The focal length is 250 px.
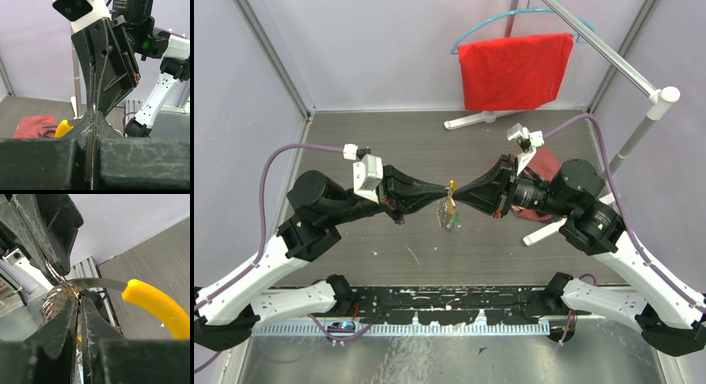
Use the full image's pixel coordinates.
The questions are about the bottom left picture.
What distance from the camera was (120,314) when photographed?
2.245 ft

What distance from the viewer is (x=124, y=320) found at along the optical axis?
26.32 inches

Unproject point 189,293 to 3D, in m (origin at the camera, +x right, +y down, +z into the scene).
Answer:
(0.236, 0.010, 0.624)

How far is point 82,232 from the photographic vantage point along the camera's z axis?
83.3 cm

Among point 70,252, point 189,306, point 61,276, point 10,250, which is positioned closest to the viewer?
point 61,276

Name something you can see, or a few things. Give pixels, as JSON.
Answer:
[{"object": "thin metal strip", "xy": [99, 284]}]

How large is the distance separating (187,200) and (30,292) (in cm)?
65.3

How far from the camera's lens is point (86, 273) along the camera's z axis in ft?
2.79

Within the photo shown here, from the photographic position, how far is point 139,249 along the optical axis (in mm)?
809

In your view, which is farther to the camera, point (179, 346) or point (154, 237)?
point (154, 237)

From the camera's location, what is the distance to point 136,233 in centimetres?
87.4

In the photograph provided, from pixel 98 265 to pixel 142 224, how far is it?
0.21m

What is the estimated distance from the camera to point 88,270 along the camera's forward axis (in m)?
0.86

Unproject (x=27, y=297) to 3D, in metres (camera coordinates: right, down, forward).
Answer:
(-0.256, 0.033, 0.923)

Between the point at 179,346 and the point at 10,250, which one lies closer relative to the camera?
the point at 179,346

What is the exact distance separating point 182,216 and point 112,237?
259mm

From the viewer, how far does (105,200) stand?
2.517 feet

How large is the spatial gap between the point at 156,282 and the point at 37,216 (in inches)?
22.78
